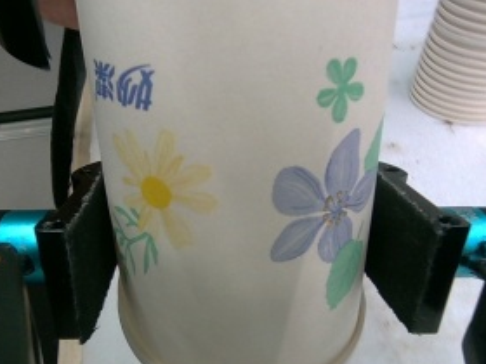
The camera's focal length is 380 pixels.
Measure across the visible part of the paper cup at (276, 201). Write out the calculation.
Actual span ≈ 5.7 cm
Endpoints: (108, 201), (372, 201)
Span in pixels = 372 − 108 = 264 px
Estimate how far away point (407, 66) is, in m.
0.325
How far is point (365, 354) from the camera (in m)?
0.169
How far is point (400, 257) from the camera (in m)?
0.082
